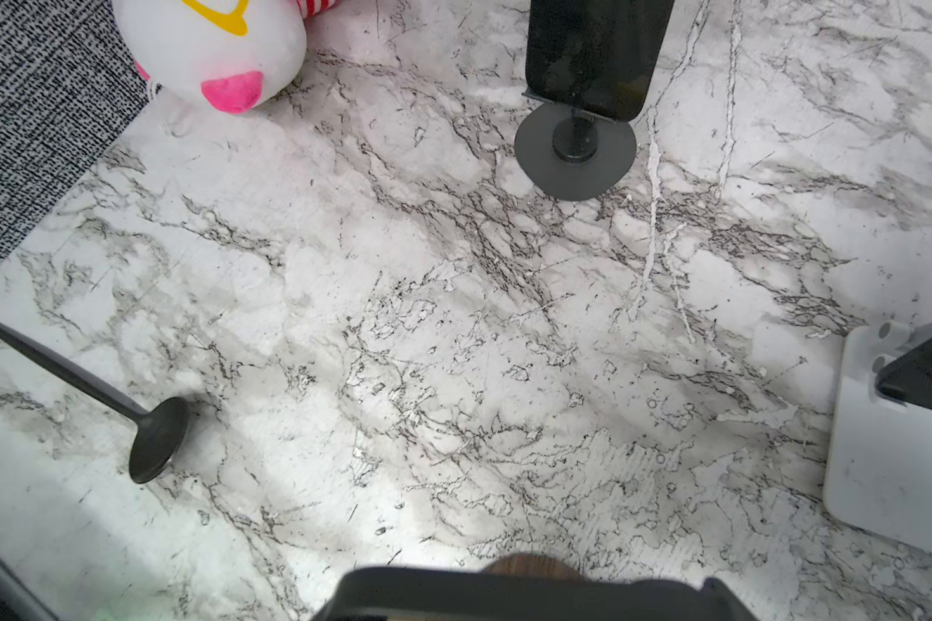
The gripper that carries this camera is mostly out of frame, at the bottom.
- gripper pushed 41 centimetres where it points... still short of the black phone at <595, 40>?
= no
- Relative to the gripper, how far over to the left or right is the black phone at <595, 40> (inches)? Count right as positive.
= +1.5
